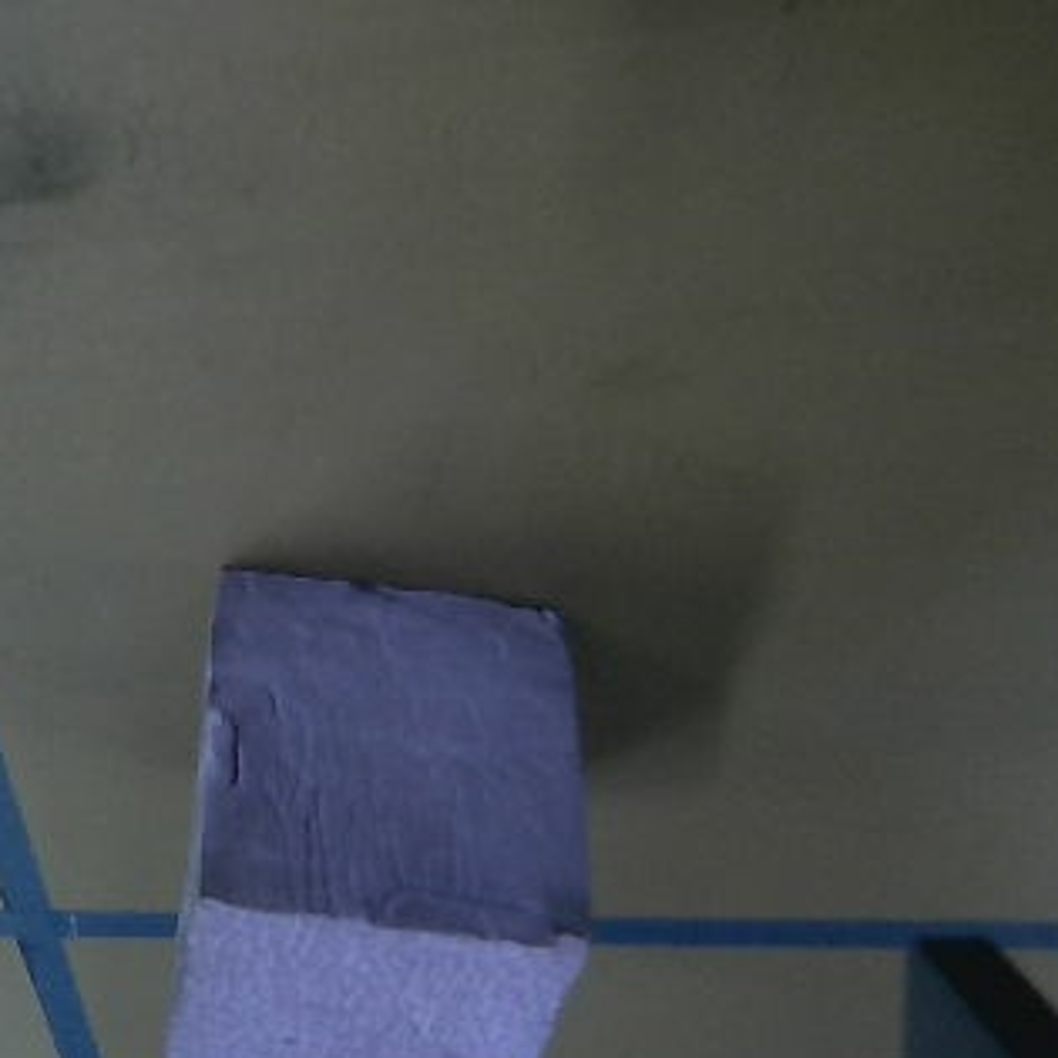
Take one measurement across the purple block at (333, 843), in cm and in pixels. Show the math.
Actual size ≈ 5.6 cm
Edge pixels: (195, 829), (585, 871)
Apparent size = √((585 − 195)² + (871 − 829)²) = 392 px
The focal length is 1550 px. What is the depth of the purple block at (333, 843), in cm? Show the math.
Depth = focal length × actual size ÷ apparent size = 1550 × 5.6 ÷ 392 = 22.1 cm
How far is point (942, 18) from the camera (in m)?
0.19
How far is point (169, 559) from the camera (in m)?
0.26
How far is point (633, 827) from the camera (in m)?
0.30
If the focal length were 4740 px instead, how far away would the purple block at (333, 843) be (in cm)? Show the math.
Depth = focal length × actual size ÷ apparent size = 4740 × 5.6 ÷ 392 = 67.7 cm
